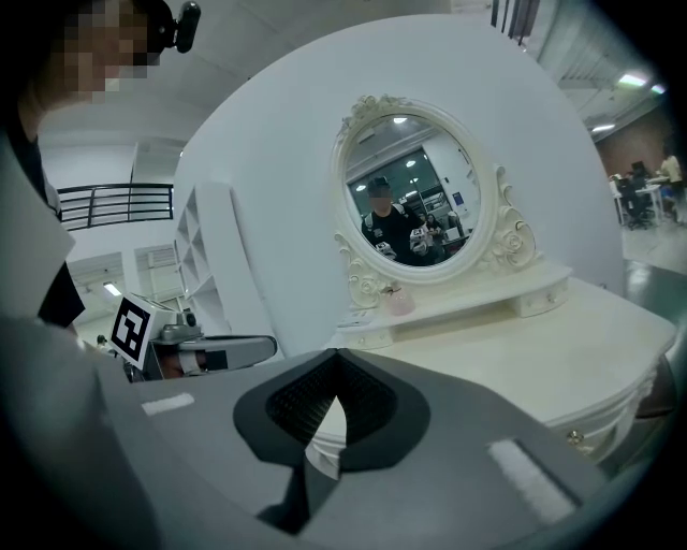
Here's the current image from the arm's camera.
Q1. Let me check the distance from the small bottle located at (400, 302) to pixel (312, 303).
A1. about 44.8 centimetres

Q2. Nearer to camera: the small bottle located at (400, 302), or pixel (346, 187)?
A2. the small bottle located at (400, 302)

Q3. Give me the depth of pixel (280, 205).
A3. about 75.0 centimetres

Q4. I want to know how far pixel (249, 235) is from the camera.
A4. about 92.6 centimetres

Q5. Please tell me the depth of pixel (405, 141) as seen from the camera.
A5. about 45.7 centimetres

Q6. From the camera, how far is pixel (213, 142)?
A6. about 100.8 centimetres

